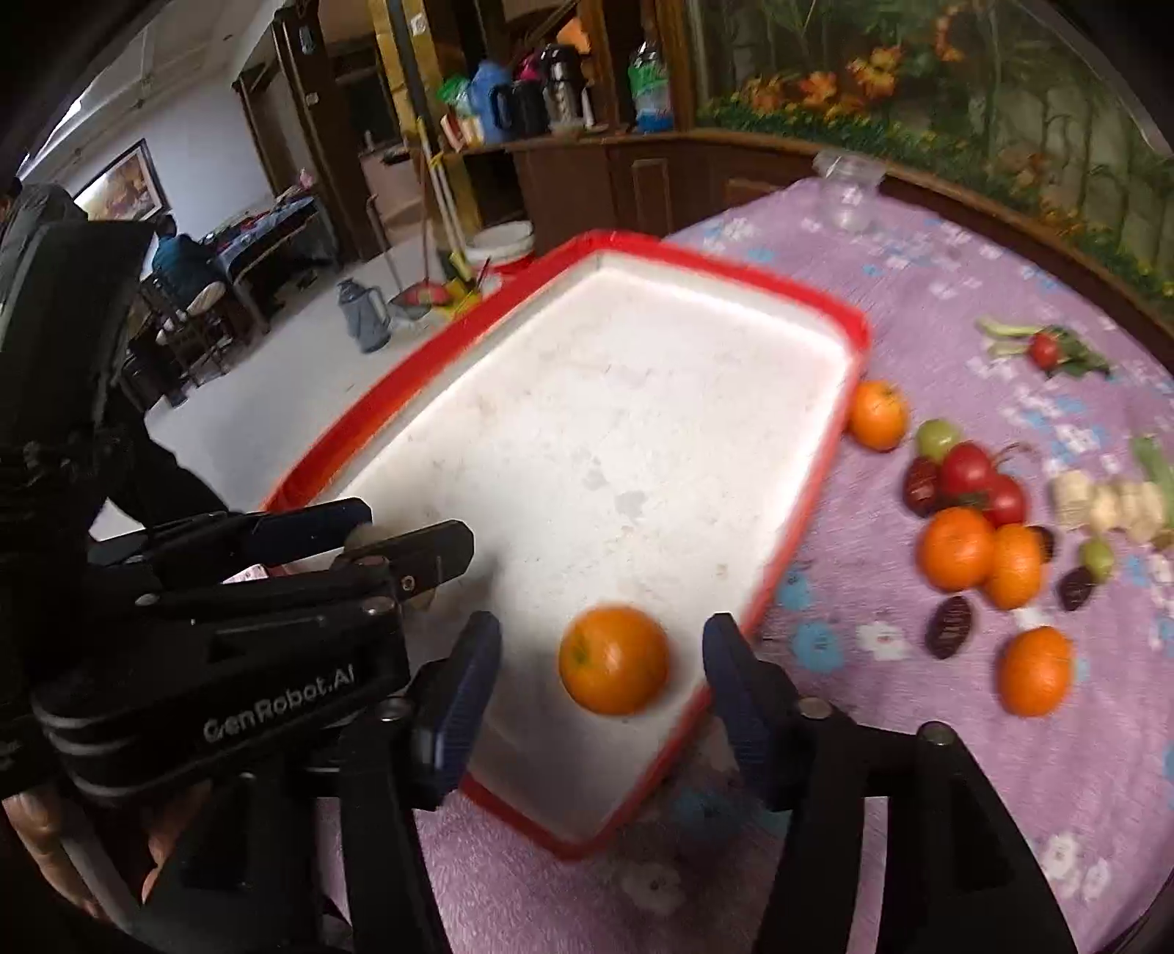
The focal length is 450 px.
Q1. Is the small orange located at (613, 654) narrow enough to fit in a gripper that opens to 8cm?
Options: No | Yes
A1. Yes

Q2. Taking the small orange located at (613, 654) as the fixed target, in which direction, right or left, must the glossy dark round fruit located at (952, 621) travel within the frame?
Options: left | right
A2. left

